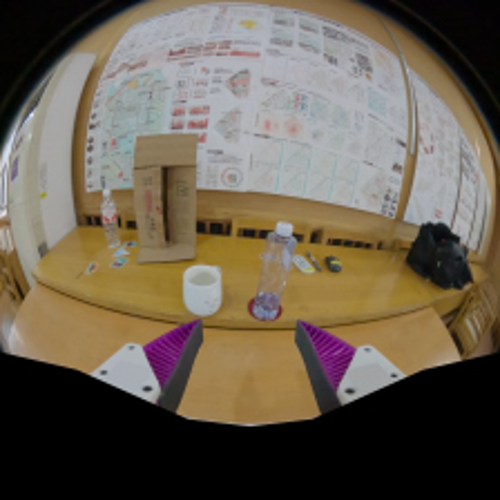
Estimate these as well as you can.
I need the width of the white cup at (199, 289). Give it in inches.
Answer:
3.2 inches
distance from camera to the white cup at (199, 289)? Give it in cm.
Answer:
38.2 centimetres
